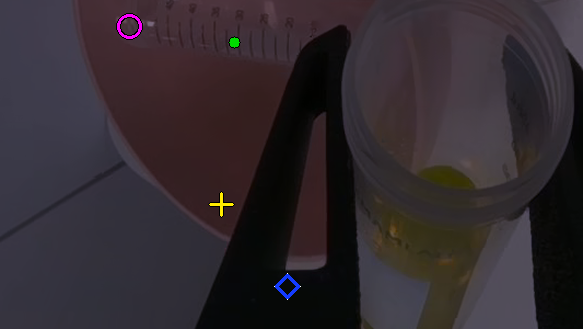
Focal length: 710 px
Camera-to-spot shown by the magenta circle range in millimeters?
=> ~271 millimeters
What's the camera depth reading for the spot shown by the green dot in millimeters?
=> ~261 millimeters
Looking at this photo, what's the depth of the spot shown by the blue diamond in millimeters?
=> ~80 millimeters
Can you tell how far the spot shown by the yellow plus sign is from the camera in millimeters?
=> ~292 millimeters
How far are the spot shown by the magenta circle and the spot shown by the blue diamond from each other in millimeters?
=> ~210 millimeters
